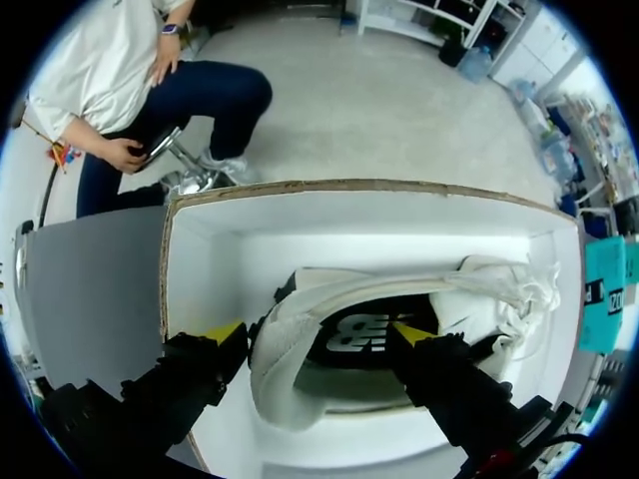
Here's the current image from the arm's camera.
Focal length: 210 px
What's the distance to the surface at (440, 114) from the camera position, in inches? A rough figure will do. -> 43 inches.
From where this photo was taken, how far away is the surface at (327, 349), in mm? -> 125 millimeters.
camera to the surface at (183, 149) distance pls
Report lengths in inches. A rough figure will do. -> 29 inches.
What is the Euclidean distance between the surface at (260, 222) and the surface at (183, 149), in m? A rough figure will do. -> 0.94 meters.
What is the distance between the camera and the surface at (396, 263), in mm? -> 178 millimeters.
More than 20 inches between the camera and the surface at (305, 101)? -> Yes.
